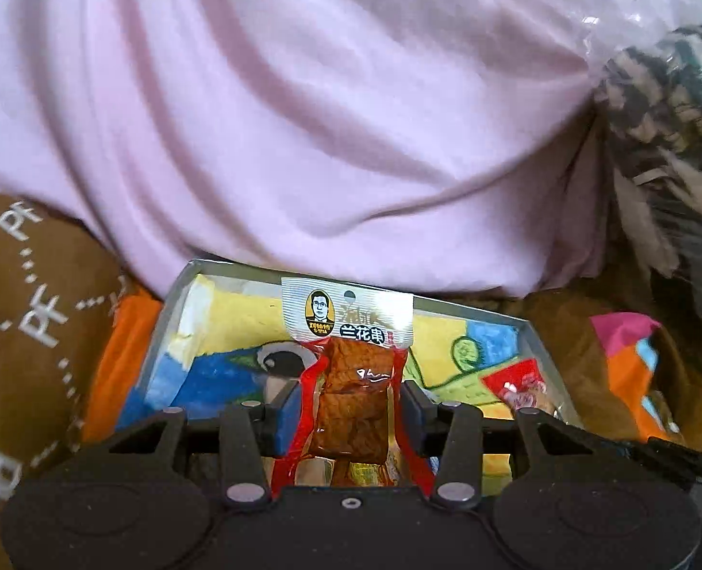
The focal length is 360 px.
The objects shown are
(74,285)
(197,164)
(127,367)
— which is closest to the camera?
(74,285)

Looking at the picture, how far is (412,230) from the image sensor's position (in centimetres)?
34.4

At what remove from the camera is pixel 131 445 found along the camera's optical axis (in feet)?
0.229

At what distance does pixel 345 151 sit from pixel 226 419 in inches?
10.10

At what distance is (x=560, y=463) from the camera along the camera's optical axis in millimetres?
59

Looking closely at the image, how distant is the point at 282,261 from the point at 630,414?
0.355 metres

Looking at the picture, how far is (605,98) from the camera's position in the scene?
27.6 cm

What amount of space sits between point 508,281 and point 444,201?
0.393 feet

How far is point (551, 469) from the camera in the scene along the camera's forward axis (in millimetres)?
58

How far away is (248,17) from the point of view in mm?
220

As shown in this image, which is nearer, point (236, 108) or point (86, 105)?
point (86, 105)

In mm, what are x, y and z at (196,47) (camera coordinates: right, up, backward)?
(-122, 190, -221)

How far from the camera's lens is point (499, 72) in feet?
1.077

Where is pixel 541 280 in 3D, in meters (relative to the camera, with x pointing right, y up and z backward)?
(0.247, 0.009, -0.421)

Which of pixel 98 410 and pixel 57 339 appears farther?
pixel 98 410

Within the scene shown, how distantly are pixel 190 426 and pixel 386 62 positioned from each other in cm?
31.9

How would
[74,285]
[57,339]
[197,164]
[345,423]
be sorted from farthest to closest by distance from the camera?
[197,164]
[74,285]
[57,339]
[345,423]

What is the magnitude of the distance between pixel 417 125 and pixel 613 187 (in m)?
0.280

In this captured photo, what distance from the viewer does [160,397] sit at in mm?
196

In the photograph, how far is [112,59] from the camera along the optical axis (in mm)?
186

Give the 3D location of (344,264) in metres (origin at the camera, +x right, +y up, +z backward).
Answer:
(-0.005, 0.018, -0.316)

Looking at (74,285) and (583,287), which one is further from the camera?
(583,287)

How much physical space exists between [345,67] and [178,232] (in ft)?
0.643
